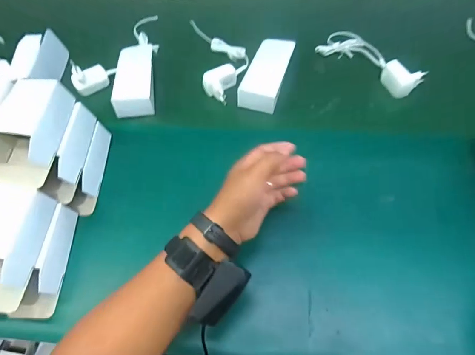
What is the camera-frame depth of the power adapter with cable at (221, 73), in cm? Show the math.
Opposite edges: (191, 25), (247, 56)
True size across the line of sight: about 12.4 cm
Apparent size = sqrt((247 - 191)^2 + (56 - 25)^2) = 64 px
Focal length: about 320 px
Distance from the camera = focal length * true size / apparent size = 320 * 12.4 / 64 = 62.0 cm
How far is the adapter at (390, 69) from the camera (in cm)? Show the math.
Opposite edges: (327, 38), (417, 86)
True size across the line of sight: about 18.7 cm
Apparent size = sqrt((417 - 327)^2 + (86 - 38)^2) = 102 px
Distance from the camera = focal length * true size / apparent size = 320 * 18.7 / 102 = 58.7 cm
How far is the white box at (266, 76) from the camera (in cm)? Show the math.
Opposite edges: (275, 38), (252, 110)
True size across the line of sight: about 13.5 cm
Apparent size = sqrt((275 - 252)^2 + (110 - 38)^2) = 76 px
Distance from the camera = focal length * true size / apparent size = 320 * 13.5 / 76 = 56.8 cm
